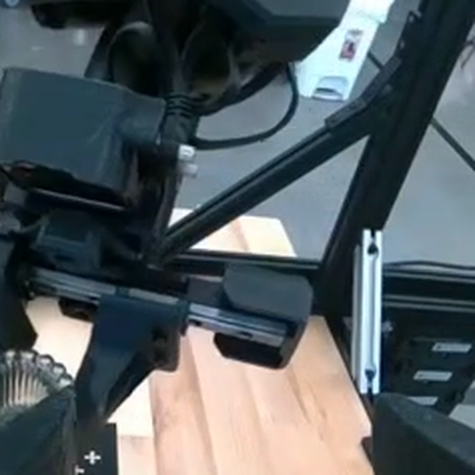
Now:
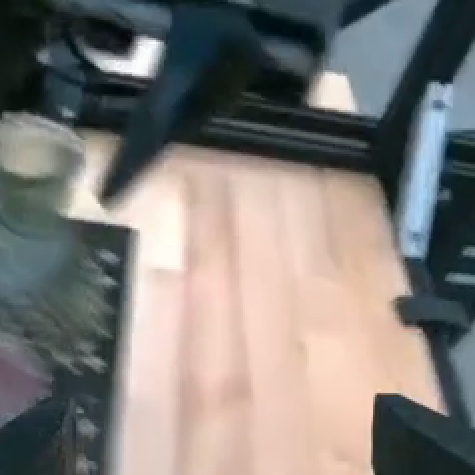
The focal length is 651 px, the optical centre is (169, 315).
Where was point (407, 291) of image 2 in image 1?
[373, 430]
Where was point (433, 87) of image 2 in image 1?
[366, 234]
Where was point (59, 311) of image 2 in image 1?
out of view
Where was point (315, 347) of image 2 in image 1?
out of view
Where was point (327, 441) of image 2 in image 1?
out of view
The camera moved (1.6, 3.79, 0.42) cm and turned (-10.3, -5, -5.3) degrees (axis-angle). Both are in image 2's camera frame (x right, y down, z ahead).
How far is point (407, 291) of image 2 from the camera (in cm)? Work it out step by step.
Same point in image 1: (373, 430)
Lens distortion: small
With the camera's turn undone = (373, 430) rotated by (10.3, 5, 5.3) degrees = (427, 335)
Disparity in y = 335 - 291 = 44 px
Pixels from centre = 335 - 315 = 20 px
Depth = (focal length * move down - pixels from centre * move ahead) / disparity = (651 * 3.79 - 20 * 0.42) / 44 = (2467.29 - 8.4) / 44 = 2458.89 / 44 = 55.9 cm
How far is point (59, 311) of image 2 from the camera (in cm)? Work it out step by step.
Same point in image 1: out of view, so can't triangulate
Depth by eye ≈ 29.7 cm
